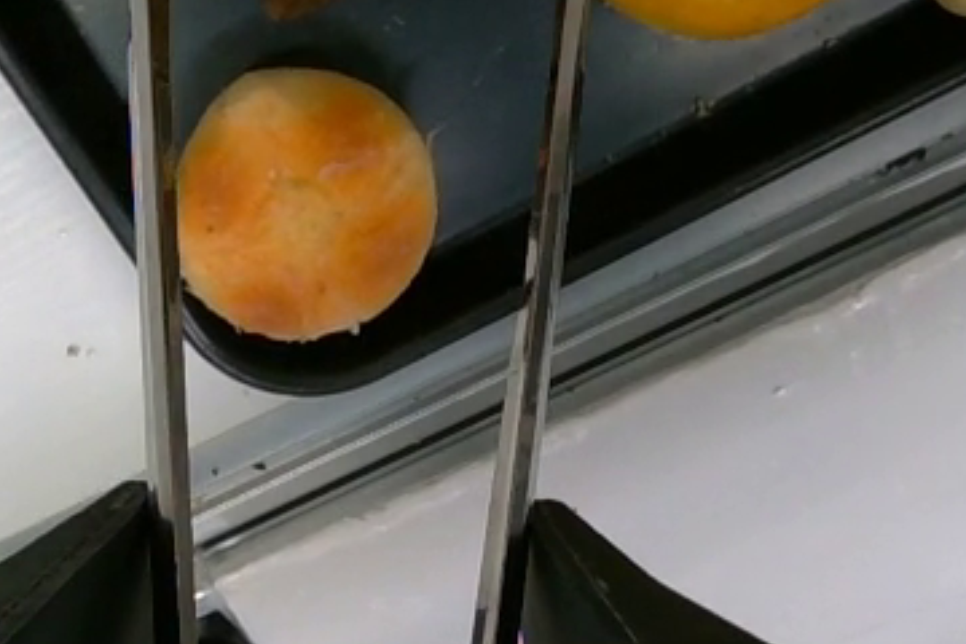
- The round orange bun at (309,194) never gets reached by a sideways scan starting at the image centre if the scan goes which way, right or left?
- right
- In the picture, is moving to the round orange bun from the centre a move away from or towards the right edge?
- away from
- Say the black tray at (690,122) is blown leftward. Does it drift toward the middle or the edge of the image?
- the middle
